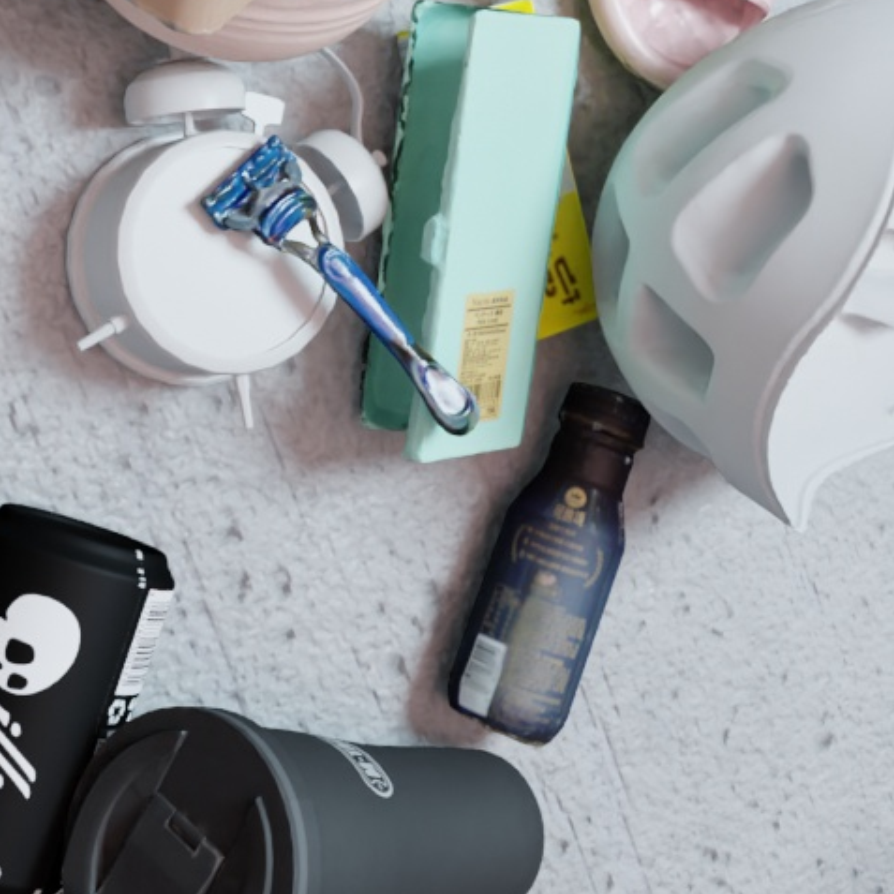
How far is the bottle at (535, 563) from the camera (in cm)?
77.4
